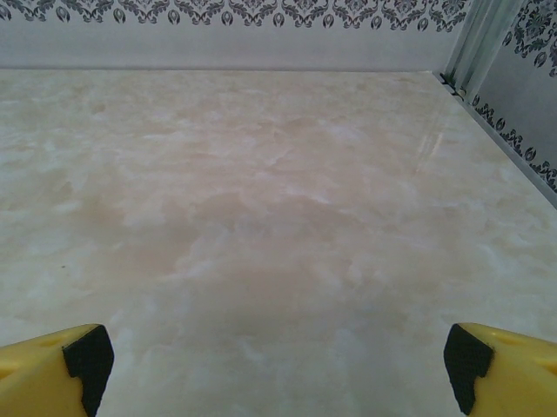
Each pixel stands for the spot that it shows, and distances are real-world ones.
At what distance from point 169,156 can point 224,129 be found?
5.9 centimetres

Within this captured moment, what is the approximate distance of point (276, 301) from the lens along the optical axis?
0.193 metres

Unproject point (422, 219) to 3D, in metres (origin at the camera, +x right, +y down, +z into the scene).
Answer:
(0.103, 0.005, 0.244)

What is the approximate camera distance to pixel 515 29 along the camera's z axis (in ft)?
1.269

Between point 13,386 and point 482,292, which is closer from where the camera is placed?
point 13,386

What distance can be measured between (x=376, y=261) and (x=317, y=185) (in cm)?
7.6

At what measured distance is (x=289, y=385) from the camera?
0.162m

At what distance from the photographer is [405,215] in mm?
246

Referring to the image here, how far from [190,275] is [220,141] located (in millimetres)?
136

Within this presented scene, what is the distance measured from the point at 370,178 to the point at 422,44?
0.274 m

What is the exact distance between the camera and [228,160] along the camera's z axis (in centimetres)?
27.8

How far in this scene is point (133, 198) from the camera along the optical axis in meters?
0.242

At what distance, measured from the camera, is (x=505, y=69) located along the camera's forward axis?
40.2cm

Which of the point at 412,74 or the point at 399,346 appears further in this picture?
the point at 412,74

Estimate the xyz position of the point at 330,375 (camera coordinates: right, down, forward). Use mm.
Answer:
(25, 80, 167)

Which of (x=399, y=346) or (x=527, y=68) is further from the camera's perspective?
(x=527, y=68)

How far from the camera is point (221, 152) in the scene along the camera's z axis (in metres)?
0.284
